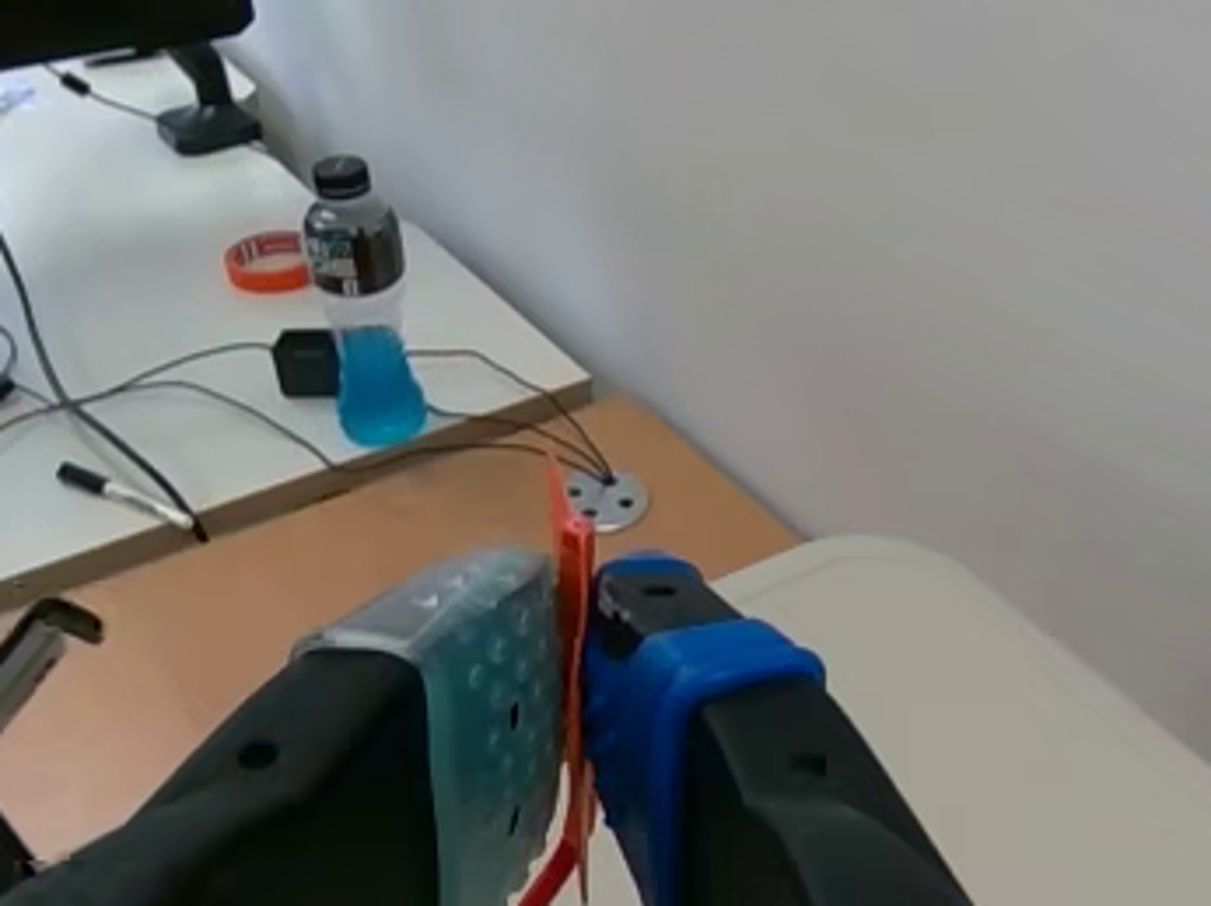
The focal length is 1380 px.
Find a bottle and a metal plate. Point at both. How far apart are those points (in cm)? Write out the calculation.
Bottle: pixel (355, 250), depth ≈ 97.6 cm
Metal plate: pixel (628, 484), depth ≈ 105.6 cm
Offset in the image plane ≈ 25.0 cm
Depth offset = 105.6 - 97.6 = 8.0 cm
Straight-line distance = √(offset in the image plane² + depth offset²) = √(25.0² + 8.0²) = 26.2 cm
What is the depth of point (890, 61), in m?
0.760
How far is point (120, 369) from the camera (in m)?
1.163
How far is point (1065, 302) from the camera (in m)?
0.715
